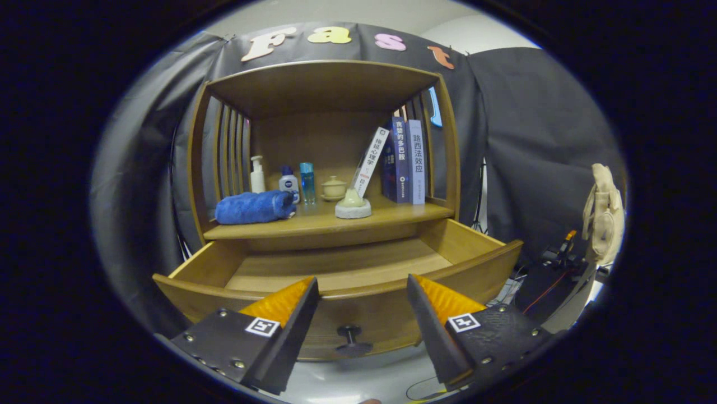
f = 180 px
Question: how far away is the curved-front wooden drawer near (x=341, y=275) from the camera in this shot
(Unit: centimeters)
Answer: 34.2 centimeters

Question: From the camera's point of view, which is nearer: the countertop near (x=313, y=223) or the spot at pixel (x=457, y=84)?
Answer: the countertop near (x=313, y=223)

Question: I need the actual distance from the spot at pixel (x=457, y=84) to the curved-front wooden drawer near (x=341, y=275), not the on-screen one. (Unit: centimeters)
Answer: 125.1 centimeters

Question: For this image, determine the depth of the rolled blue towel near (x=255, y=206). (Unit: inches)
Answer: 12.7 inches

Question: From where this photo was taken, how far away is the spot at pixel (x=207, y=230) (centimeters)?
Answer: 27.1 centimeters

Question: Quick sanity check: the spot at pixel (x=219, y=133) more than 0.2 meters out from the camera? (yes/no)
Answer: yes

